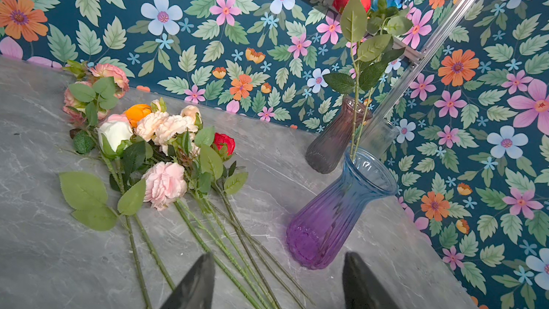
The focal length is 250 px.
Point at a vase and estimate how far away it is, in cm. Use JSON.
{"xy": [318, 230], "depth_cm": 44.4}
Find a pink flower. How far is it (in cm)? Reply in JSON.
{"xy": [546, 106], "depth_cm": 65.0}
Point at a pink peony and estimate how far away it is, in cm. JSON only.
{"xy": [165, 188], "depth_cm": 40.0}
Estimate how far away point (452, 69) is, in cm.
85.6
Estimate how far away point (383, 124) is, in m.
0.80
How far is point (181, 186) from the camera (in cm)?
41.8
